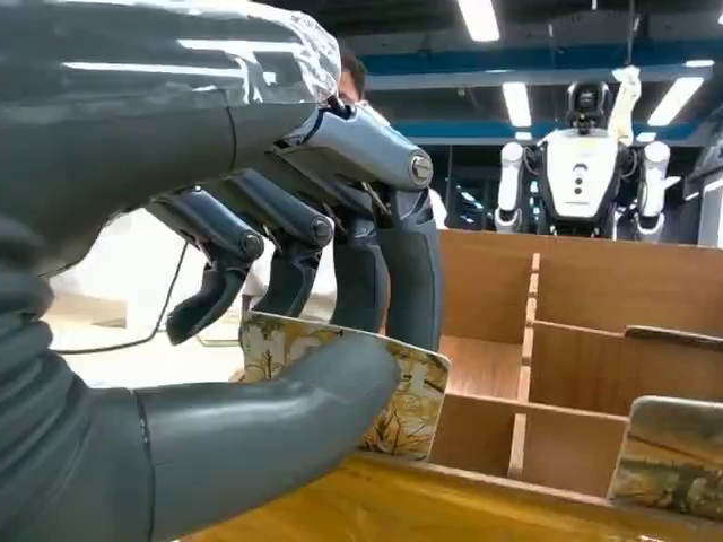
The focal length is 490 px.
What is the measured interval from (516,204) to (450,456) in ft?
7.062

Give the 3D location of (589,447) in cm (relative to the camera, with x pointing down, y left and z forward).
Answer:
(5.4, -7.0, 14.4)

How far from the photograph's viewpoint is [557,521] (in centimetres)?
11.8

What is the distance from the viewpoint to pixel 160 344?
529mm

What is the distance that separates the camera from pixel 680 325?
0.235m

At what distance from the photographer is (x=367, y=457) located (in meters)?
0.135

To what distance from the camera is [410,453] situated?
135 millimetres

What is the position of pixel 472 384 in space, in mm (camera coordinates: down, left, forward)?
(56, -55, 234)

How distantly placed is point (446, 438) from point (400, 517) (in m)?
0.033

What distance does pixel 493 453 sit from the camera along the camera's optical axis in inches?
6.08

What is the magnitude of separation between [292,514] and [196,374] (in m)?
0.323

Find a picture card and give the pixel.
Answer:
(416, 398)

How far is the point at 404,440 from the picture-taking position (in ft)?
0.438

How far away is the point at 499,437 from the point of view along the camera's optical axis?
0.153 m
